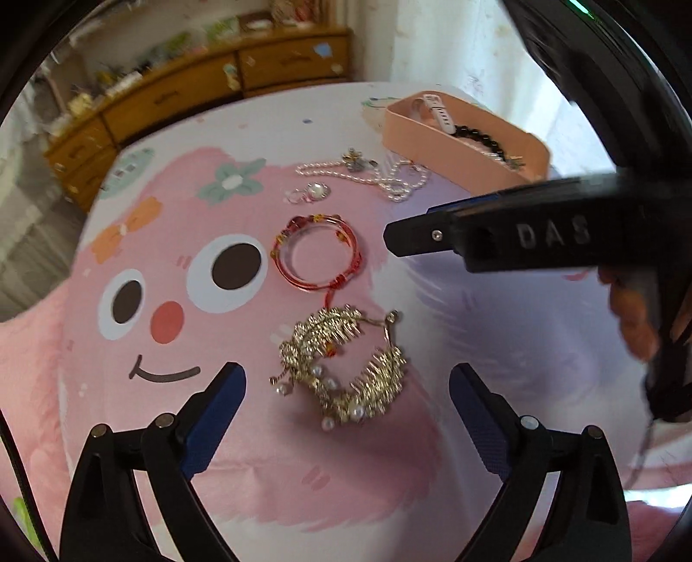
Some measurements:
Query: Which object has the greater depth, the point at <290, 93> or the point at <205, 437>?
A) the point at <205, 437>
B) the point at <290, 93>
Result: B)
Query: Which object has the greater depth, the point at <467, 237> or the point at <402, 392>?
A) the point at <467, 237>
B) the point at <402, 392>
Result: B)
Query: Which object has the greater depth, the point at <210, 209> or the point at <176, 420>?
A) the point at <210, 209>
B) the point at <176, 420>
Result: A)
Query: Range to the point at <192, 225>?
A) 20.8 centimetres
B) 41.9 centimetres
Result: A)
